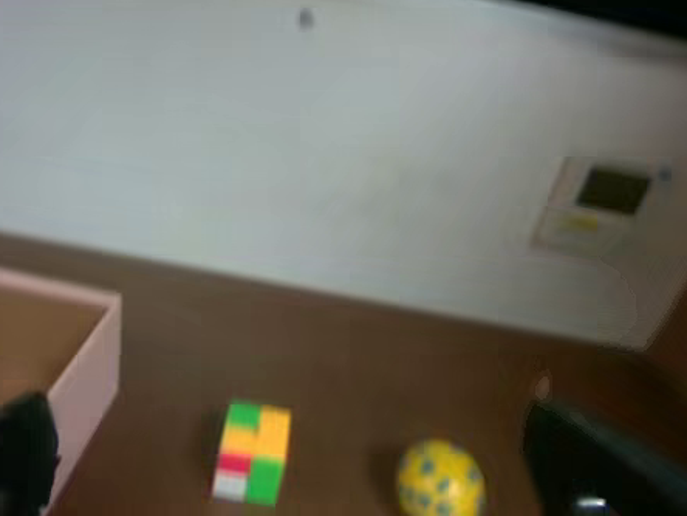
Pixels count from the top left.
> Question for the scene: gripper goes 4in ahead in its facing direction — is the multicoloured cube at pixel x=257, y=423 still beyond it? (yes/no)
Yes
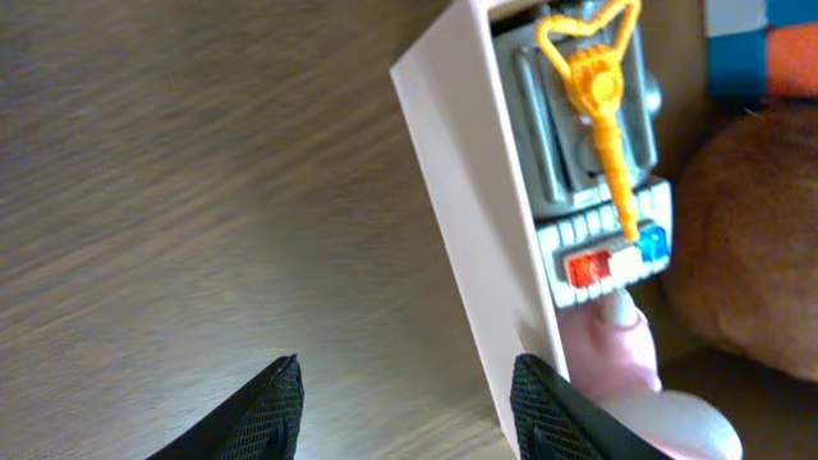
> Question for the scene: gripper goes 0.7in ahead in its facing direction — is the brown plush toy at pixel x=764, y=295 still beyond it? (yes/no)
Yes
